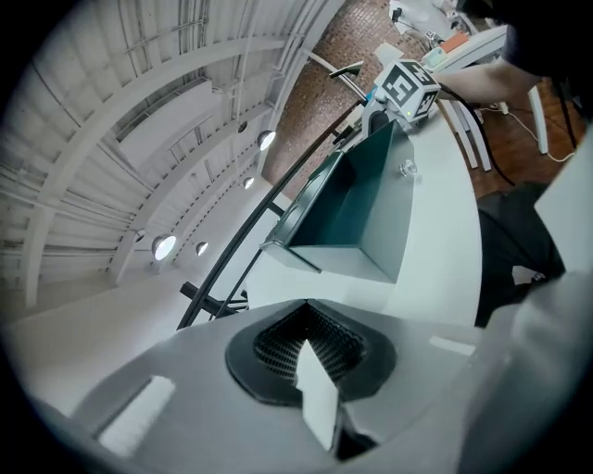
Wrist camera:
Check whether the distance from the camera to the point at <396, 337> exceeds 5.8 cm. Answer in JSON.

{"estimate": true}

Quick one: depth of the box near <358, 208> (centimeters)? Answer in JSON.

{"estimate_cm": 21.7}

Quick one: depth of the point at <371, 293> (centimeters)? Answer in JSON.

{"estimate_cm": 11.9}

